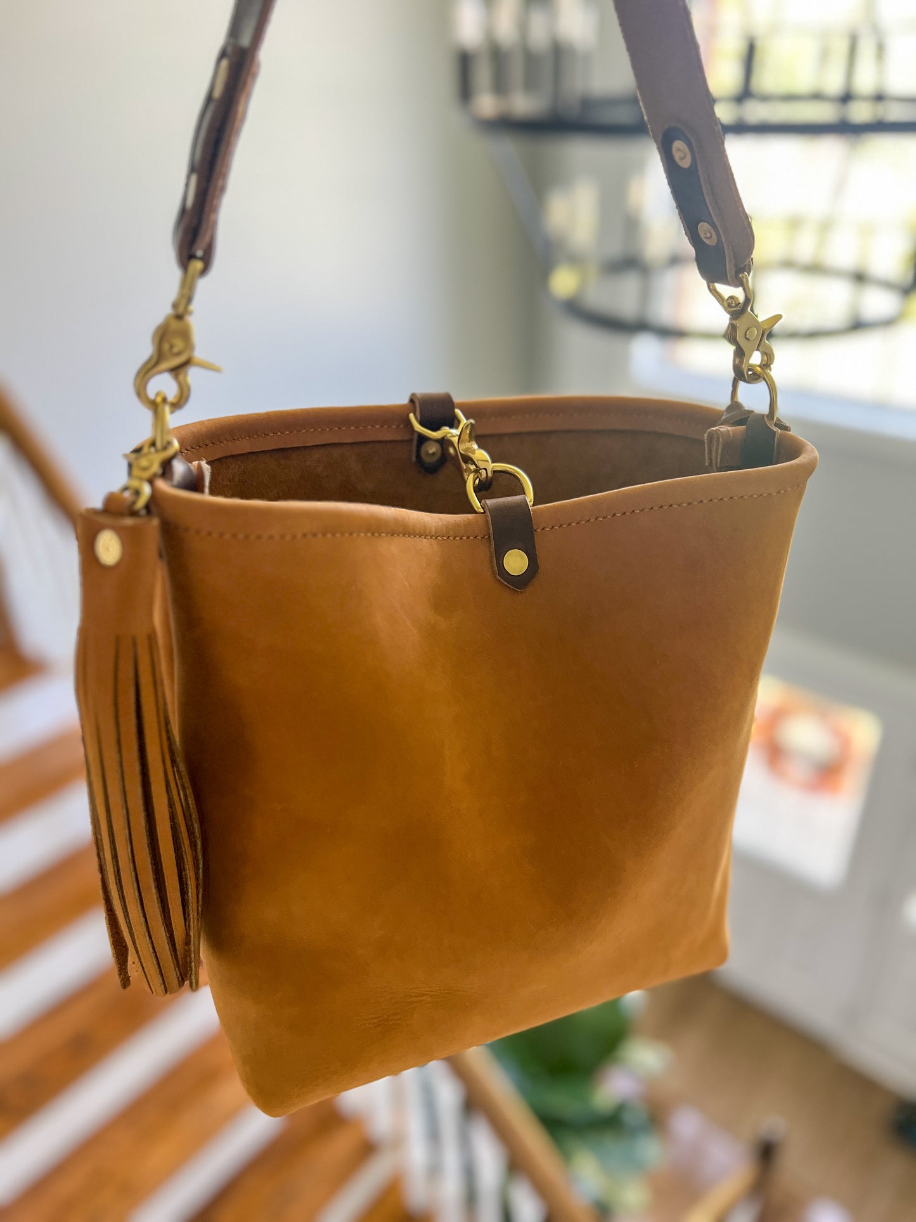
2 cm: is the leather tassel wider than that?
yes

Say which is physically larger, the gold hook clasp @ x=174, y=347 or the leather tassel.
Comparing the leather tassel and the gold hook clasp @ x=174, y=347, the one that measures more along its longest axis is the leather tassel.

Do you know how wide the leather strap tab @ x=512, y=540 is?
The breadth of the leather strap tab @ x=512, y=540 is about 1.9 cm.

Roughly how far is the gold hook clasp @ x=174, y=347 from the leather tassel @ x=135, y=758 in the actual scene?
The estimated distance from the leather tassel @ x=135, y=758 to the gold hook clasp @ x=174, y=347 is 16.5 cm.

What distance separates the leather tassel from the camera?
From the look of it, the leather tassel is 46.6 cm from the camera.

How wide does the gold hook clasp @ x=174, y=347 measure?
The gold hook clasp @ x=174, y=347 is approximately 2.8 cm in width.

